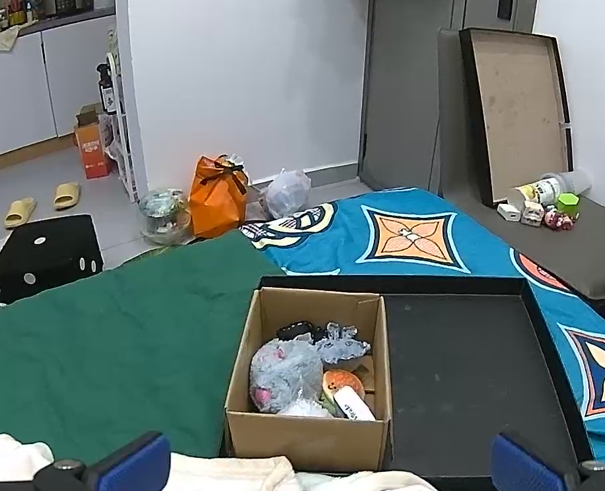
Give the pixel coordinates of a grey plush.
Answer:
[283,373]

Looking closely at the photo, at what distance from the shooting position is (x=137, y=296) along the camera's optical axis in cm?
73.4

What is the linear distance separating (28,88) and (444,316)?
253.9 cm

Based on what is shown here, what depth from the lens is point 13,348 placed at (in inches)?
25.05

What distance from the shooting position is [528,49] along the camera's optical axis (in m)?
1.071

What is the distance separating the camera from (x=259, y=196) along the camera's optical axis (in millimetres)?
1822

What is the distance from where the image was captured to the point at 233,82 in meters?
1.671

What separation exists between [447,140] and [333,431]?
787 millimetres

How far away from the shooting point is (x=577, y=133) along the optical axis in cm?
112.8

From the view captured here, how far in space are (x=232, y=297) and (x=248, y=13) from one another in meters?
1.218

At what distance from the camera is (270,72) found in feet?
5.637

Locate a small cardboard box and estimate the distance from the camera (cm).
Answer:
(303, 442), 42.1 cm

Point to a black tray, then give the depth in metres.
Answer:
(471, 366), 0.594 metres

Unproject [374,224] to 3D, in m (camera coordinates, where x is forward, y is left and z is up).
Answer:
(0.900, -0.131, 0.039)

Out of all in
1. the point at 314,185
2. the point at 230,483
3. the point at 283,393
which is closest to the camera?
the point at 230,483

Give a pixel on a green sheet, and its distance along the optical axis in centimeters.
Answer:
(42, 352), 63.2 centimeters

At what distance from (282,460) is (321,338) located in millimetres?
198

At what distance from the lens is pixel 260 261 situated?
2.656 ft

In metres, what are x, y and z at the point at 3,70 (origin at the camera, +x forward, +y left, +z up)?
(2.162, 1.589, 0.994)

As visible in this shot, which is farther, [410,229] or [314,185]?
[314,185]

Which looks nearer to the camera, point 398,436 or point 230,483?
point 230,483
